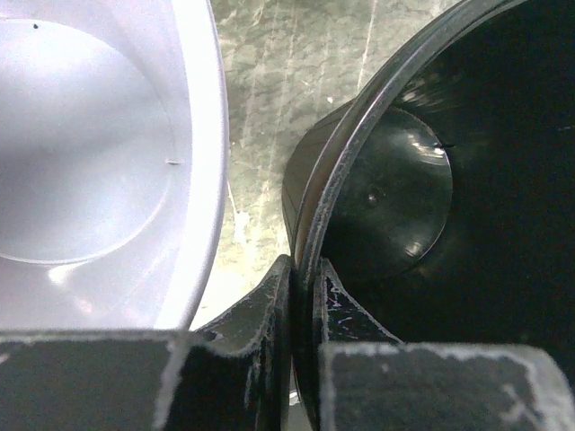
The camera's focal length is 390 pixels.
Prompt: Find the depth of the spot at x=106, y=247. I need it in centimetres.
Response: 35.8 cm

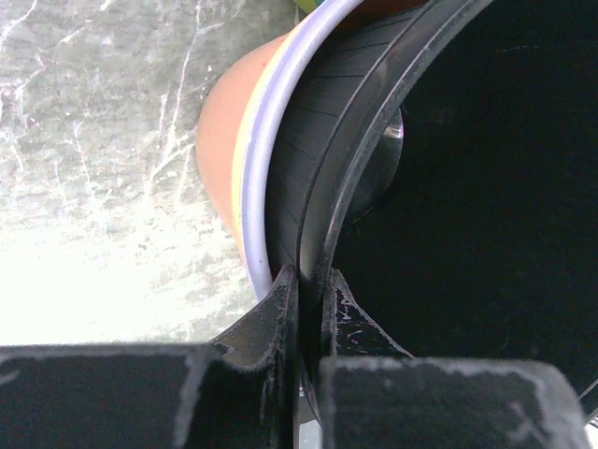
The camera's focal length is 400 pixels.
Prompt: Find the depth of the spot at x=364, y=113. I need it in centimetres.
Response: 11.3 cm

